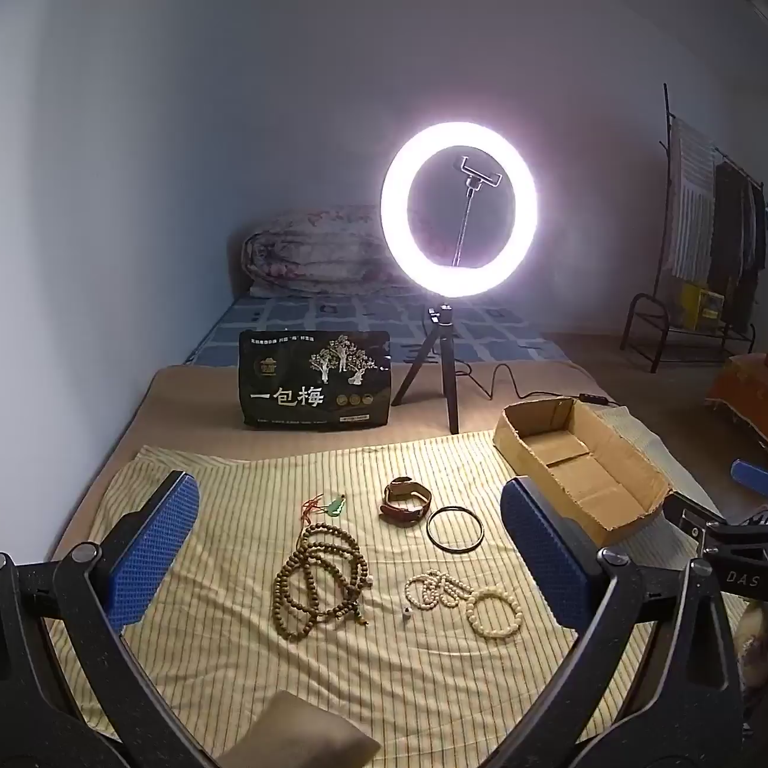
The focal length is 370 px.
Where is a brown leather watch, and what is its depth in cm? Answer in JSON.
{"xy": [404, 503], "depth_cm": 43.2}
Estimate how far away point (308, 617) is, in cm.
29.4
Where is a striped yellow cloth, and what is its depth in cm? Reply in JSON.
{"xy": [286, 679], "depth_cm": 23.1}
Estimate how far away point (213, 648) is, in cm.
24.7
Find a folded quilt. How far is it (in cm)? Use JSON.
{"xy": [310, 249], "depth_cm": 123.0}
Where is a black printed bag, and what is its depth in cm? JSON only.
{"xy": [315, 378], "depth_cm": 55.4}
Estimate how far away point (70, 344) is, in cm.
40.1
